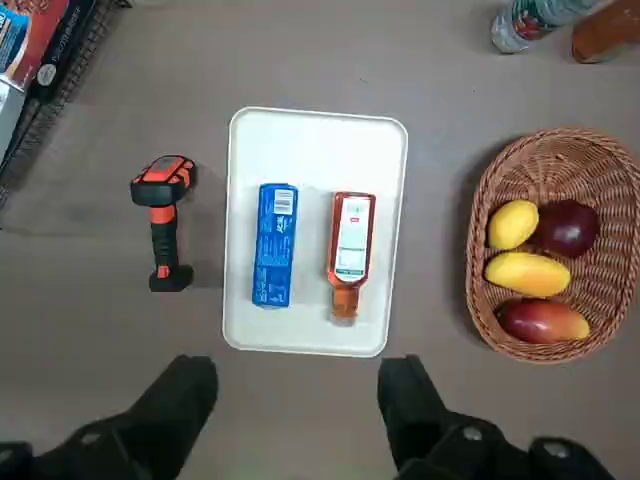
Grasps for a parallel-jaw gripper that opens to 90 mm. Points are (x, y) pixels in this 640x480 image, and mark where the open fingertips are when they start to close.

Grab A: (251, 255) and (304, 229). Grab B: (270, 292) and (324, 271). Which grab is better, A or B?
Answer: A

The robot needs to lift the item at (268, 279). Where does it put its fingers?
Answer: [[252, 241], [301, 246]]

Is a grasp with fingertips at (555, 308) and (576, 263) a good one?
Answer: No

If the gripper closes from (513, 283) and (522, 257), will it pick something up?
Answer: No

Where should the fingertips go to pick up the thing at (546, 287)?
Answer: [[513, 296], [531, 246]]

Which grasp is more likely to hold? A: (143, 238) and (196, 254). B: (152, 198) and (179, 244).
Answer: A

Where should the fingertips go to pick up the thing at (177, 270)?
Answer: [[139, 221], [192, 221]]

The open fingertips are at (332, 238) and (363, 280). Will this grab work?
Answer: No

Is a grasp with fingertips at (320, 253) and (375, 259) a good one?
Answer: Yes

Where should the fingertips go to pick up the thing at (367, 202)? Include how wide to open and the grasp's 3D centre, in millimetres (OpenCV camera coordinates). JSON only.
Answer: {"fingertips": [[321, 257], [374, 262]], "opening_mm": 79, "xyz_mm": [37, 23, 573]}

